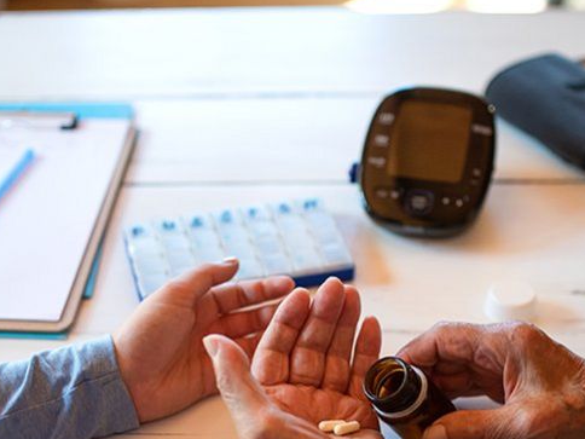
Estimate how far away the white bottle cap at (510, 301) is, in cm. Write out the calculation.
Edge pixels: (483, 302), (536, 302)
Real size ≈ 5.0 cm
Size in pixels = 536 − 483 = 53 px
Focal length ≈ 950 px
Distance from the camera = focal length × real size ÷ size in pixels = 950 × 5.0 ÷ 53 = 89.6 cm
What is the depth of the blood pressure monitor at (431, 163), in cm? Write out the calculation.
Edge pixels: (422, 87), (422, 238)
Real size ≈ 16.2 cm
Size in pixels = 238 − 87 = 151 px
Distance from the camera = focal length × real size ÷ size in pixels = 950 × 16.2 ÷ 151 = 101.9 cm
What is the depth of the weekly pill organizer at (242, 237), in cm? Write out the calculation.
Edge pixels: (127, 260), (345, 238)
Real size ≈ 22.5 cm
Size in pixels = √((345 − 127)² + (260 − 238)²) = 219 px
Distance from the camera = focal length × real size ÷ size in pixels = 950 × 22.5 ÷ 219 = 97.6 cm
